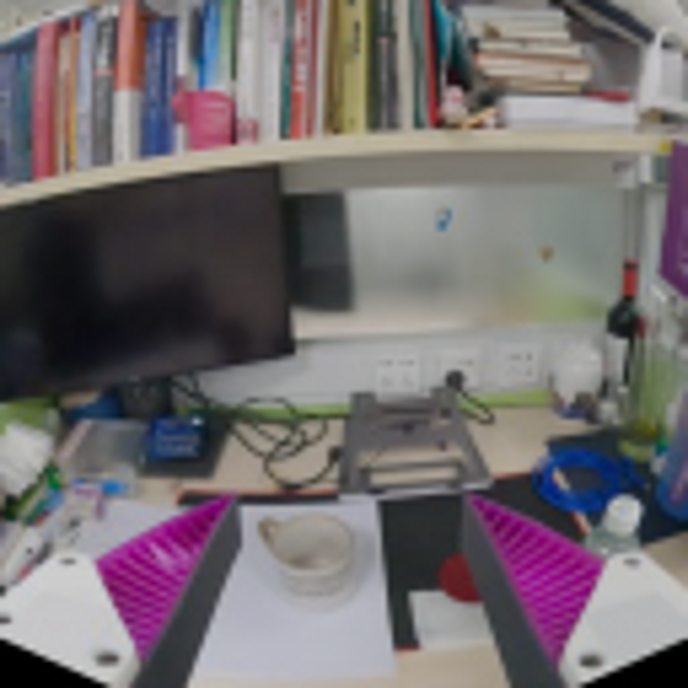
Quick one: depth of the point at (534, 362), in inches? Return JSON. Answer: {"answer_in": 32.7}
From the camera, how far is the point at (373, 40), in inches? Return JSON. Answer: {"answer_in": 20.1}
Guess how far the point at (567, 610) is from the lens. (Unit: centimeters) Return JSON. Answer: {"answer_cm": 8.4}
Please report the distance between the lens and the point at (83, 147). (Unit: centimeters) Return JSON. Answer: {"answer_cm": 55.0}
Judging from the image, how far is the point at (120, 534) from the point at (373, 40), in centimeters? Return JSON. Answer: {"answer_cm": 76.2}
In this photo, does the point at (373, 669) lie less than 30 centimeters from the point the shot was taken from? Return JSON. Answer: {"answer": false}
